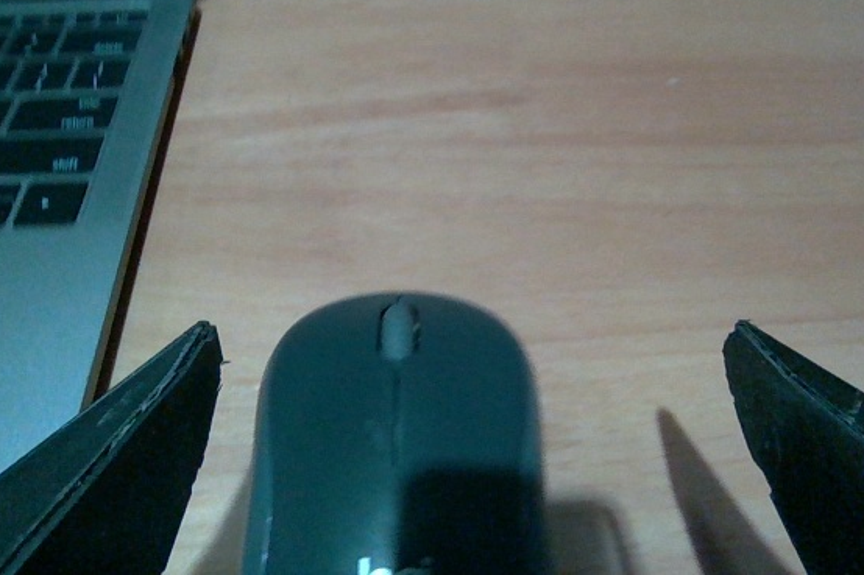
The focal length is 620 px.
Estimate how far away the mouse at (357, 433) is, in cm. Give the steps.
True size: about 5.3 cm
Opposite edges: (254, 433), (540, 433)
Apparent size = 540 - 254 = 286 px
Depth = focal length * true size / apparent size = 620 * 5.3 / 286 = 11.5 cm
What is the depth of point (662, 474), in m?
0.141
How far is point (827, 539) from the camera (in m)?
0.076
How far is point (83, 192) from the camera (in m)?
0.171
